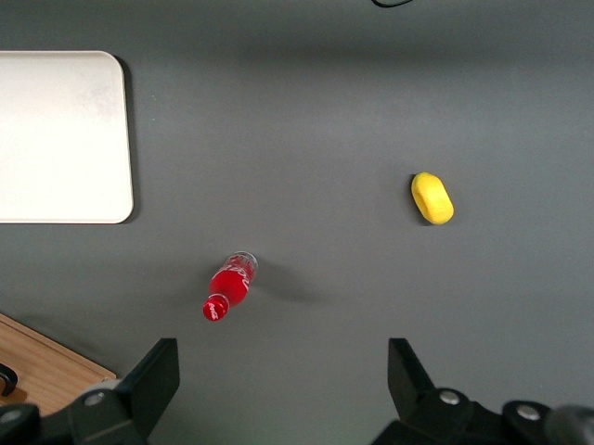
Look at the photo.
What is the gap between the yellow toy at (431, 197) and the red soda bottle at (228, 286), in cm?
26.6 cm
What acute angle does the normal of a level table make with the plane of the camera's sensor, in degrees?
80 deg
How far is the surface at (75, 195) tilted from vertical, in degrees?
90 deg
